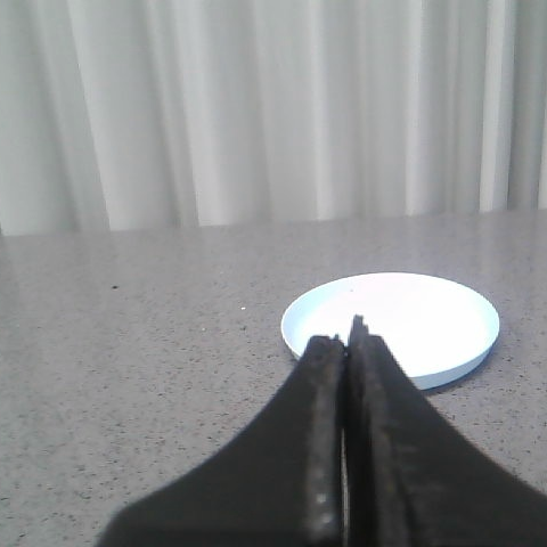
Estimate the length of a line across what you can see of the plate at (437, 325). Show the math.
Actual size: about 17.9 cm
Edges: (296, 300), (489, 347)
Size in pixels = sqrt((489 - 296)^2 + (347 - 300)^2) = 199 px
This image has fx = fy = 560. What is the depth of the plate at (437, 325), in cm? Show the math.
Distance from the camera = focal length * actual size / size in pixels = 560 * 17.9 / 199 = 50.4 cm
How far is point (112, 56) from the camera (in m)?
0.733
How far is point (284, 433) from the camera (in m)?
0.079
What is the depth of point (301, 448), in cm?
7.4
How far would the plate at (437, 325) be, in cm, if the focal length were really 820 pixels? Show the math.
Distance from the camera = focal length * actual size / size in pixels = 820 * 17.9 / 199 = 73.8 cm
